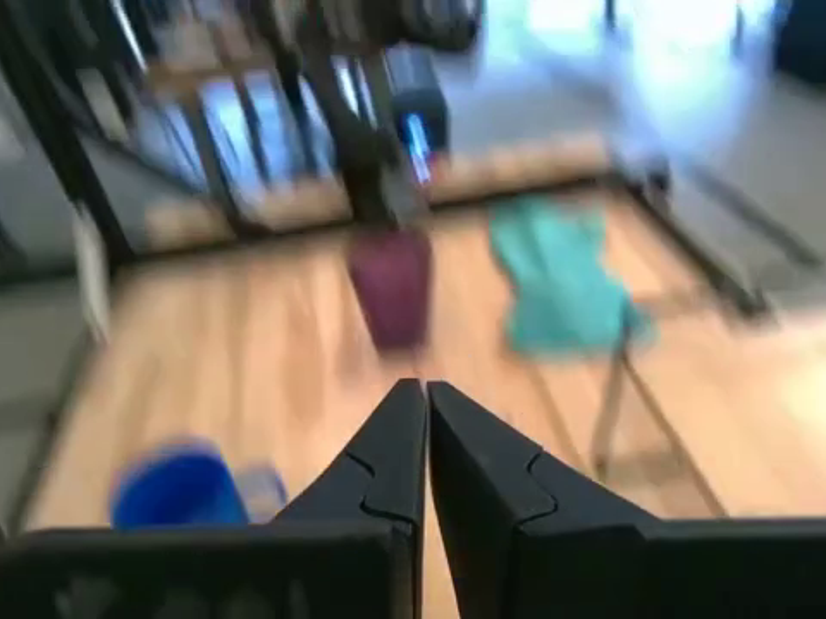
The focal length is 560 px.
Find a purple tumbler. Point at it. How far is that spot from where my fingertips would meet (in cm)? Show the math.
Where the fingertips would meet: pixel (435, 406), depth ≈ 10.9 cm
Purple tumbler: pixel (391, 255), depth ≈ 53.7 cm
Ahead = object depth − fingertip depth = 53.7 − 10.9 = 42.8 cm
Right of the fingertips ≈ -0.1 cm
Down from the fingertips ≈ -7.1 cm
Straight-line distance = √(ahead² + right² + down²) = √(42.8² + (-0.1)² + (-7.1)²) = 43.4 cm
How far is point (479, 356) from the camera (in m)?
0.587
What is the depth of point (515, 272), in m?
0.682
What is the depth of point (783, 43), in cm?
314.7
